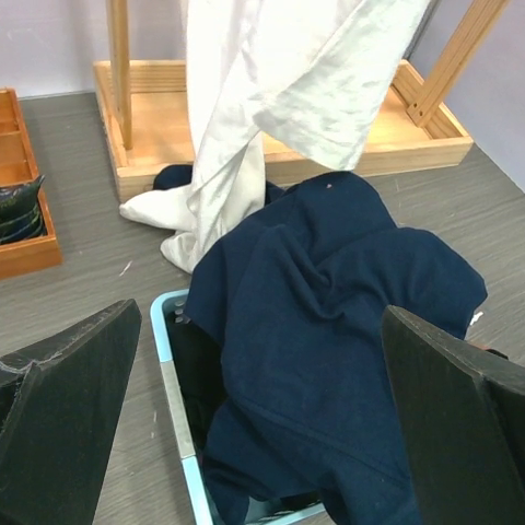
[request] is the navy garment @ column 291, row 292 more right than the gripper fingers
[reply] Yes
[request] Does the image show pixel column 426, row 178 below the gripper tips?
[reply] No
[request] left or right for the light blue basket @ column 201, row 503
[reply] Left
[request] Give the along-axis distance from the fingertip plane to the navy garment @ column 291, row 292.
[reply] Around 10.1 centimeters
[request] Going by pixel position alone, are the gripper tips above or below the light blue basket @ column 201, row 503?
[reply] Above
